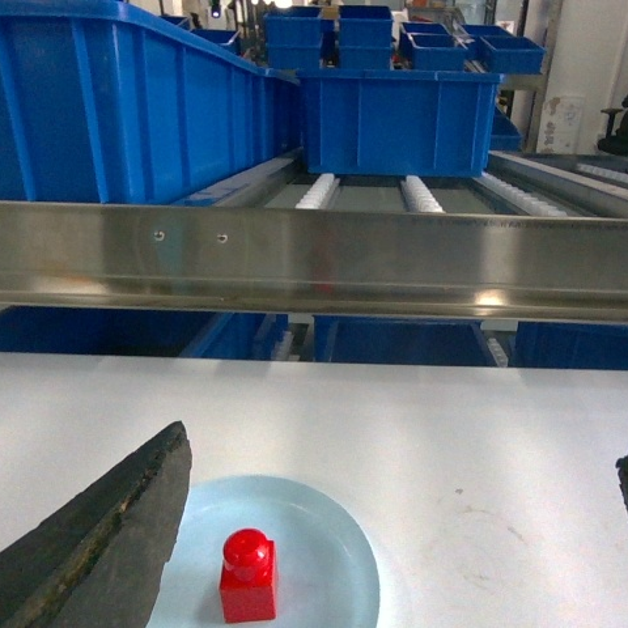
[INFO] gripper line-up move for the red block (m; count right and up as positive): -0.073, -0.202
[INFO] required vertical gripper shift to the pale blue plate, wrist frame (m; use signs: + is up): -0.252
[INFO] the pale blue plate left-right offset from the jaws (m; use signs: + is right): -0.031
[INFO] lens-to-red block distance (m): 0.300
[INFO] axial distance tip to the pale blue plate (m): 0.132
